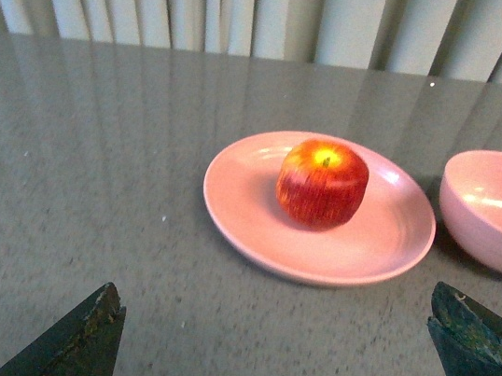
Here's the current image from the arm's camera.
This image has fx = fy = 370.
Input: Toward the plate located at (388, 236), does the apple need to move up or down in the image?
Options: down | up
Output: down
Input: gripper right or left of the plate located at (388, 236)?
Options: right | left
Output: left
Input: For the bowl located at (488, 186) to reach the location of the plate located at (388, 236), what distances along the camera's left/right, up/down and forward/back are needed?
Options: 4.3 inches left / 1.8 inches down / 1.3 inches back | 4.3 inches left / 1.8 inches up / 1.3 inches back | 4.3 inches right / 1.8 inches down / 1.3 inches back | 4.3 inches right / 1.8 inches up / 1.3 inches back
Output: 4.3 inches left / 1.8 inches down / 1.3 inches back
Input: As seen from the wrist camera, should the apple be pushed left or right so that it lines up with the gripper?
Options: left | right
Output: left
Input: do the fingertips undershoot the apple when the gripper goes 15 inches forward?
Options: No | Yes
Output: No
